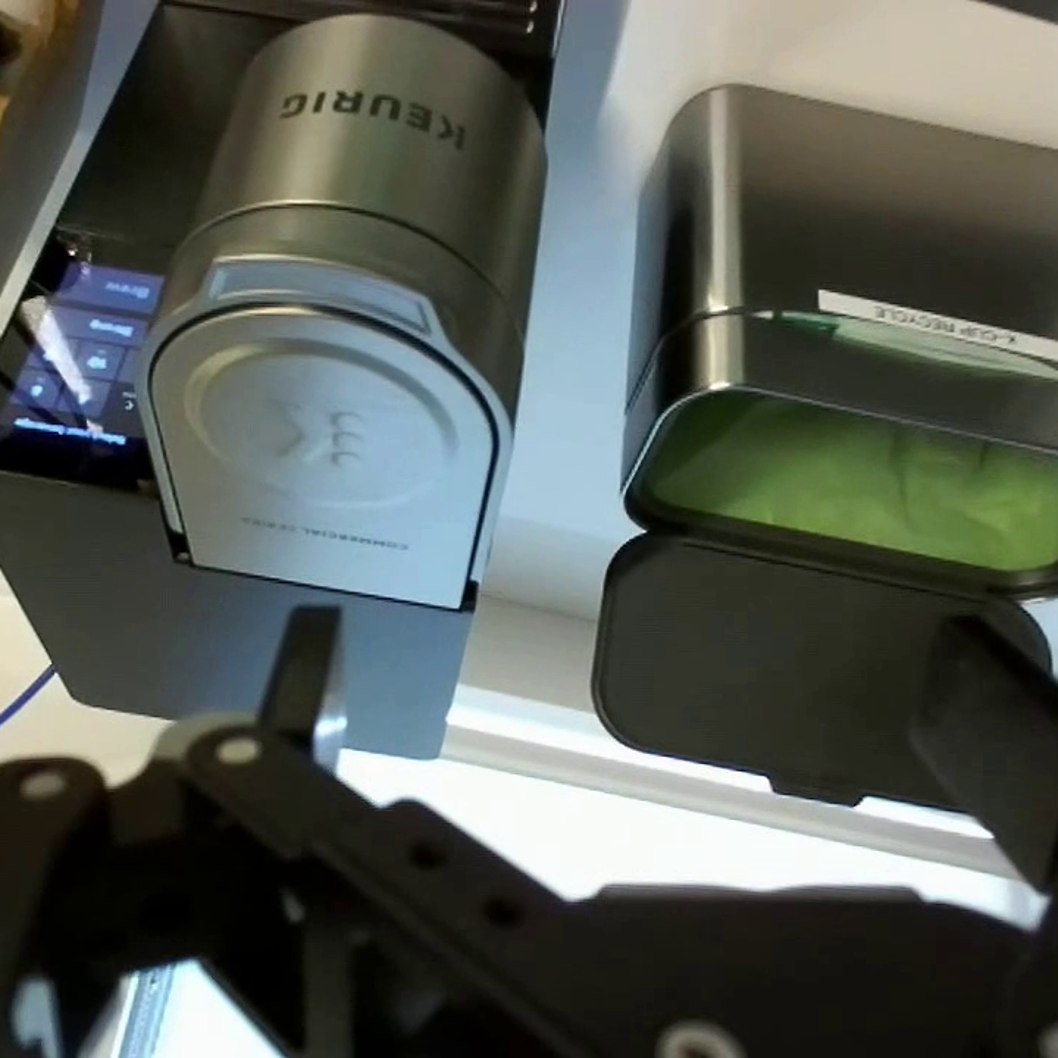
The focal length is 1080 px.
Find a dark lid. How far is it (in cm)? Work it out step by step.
Pixel: (761, 651)
Edge pixels: (793, 794), (836, 572)
Span in the image = √((836 − 793)² + (794 − 572)²) = 226 px
Actual span ≈ 11.5 cm
Depth = focal length × actual span ÷ span in the image = 1080 × 11.5 ÷ 226 = 55.0 cm
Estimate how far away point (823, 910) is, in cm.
9.4
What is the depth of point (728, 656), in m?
0.533
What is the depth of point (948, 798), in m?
0.521
